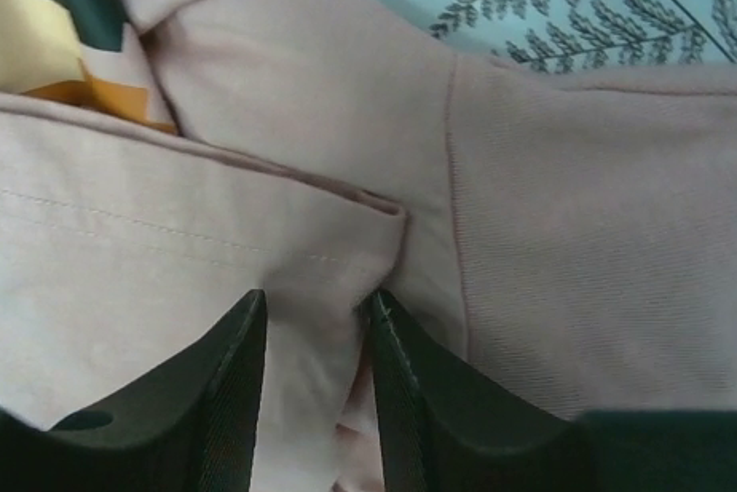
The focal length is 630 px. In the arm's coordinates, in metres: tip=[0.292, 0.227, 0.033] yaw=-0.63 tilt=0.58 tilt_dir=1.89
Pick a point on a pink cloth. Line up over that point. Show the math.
Pink cloth: at (611, 238)
Going straight down, the gripper lands at: (317, 303)
Error right in the image ≈ 0.058 m
Error up in the image ≈ 0.032 m
Image right, in the arm's axes = (cos(yaw), sin(yaw)) = (cos(-0.63), sin(-0.63)) = (0.808, -0.589)
Image up, in the arm's axes = (-sin(yaw), cos(yaw)) = (0.589, 0.808)
Move = error right × image right + error up × image up = 0.058 × (0.808, -0.589) + 0.032 × (0.589, 0.808) = (0.066, -0.008) m
Goal = tip + move = (0.292, 0.227) + (0.066, -0.008) = (0.358, 0.219) m
Length of the move = √(0.066² + (-0.008)²) = 0.066 m
Lined up before the move (within 0.02 m)? 0.066 ≥ 0.02, so no
